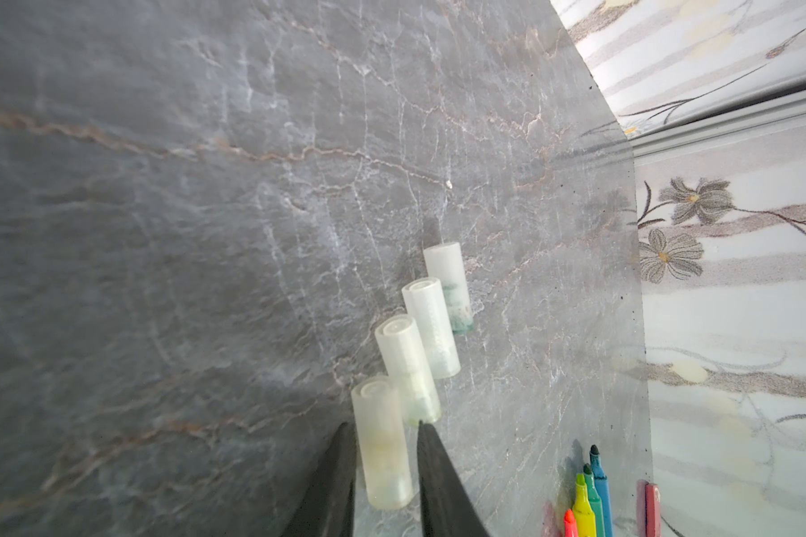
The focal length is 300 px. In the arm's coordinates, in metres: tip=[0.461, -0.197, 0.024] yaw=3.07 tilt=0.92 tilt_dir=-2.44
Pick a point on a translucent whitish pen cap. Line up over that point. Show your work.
Translucent whitish pen cap: pixel (422, 293)
Spot straight below the gripper: (379, 437)
Gap right in the image ~ 0.021 m
Gap up in the image ~ 0.043 m
Image right, in the arm's axes = (cos(yaw), sin(yaw)) = (cos(3.07), sin(3.07)) = (-0.997, 0.072)
Image up, in the arm's axes = (-sin(yaw), cos(yaw)) = (-0.072, -0.997)
Move = gap right * image right + gap up * image up = 0.021 * (-0.997, 0.072) + 0.043 * (-0.072, -0.997) = (-0.024, -0.041) m
New position = tip + move = (0.461, -0.197) + (-0.024, -0.041) = (0.437, -0.238) m
Distance to move = sqrt((-0.024)**2 + (-0.041)**2) = 0.048 m
Lined up before the move (within 0.02 m)? 0.048 >= 0.02, so no
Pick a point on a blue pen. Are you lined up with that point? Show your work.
Blue pen: pixel (601, 483)
Spot straight below the gripper: (379, 437)
Gap right in the image ~ 0.260 m
Gap up in the image ~ -0.106 m
Image right, in the arm's axes = (cos(yaw), sin(yaw)) = (cos(3.07), sin(3.07)) = (-0.997, 0.072)
Image up, in the arm's axes = (-sin(yaw), cos(yaw)) = (-0.072, -0.997)
Move = gap right * image right + gap up * image up = 0.260 * (-0.997, 0.072) + (-0.106) * (-0.072, -0.997) = (-0.252, 0.124) m
New position = tip + move = (0.461, -0.197) + (-0.252, 0.124) = (0.209, -0.073) m
Distance to move = sqrt((-0.252)**2 + 0.124**2) = 0.281 m
Lined up (within 0.02 m)? 0.281 >= 0.02, so no
